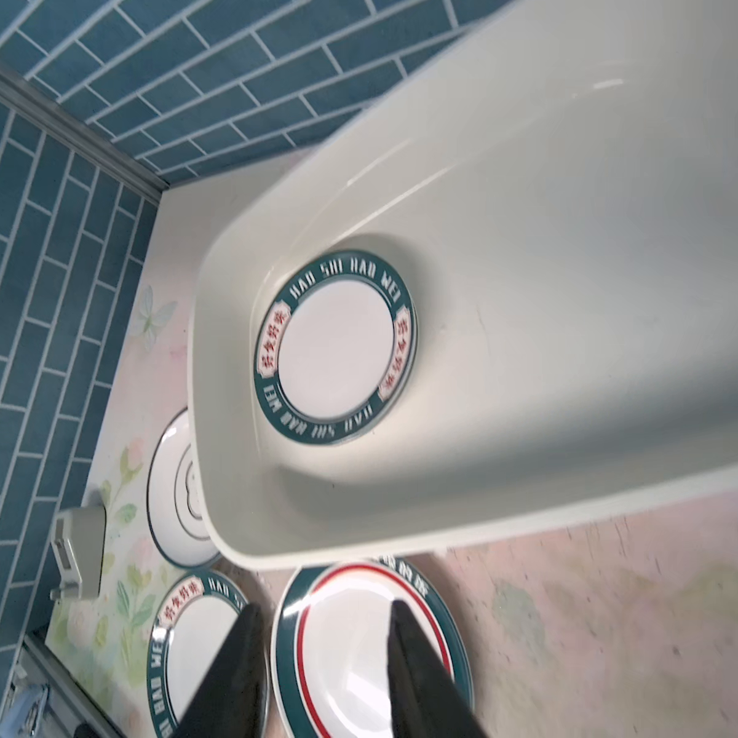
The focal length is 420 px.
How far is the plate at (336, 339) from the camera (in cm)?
37.4
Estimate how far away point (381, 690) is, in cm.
33.5
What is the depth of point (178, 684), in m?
0.453
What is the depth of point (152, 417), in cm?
59.5
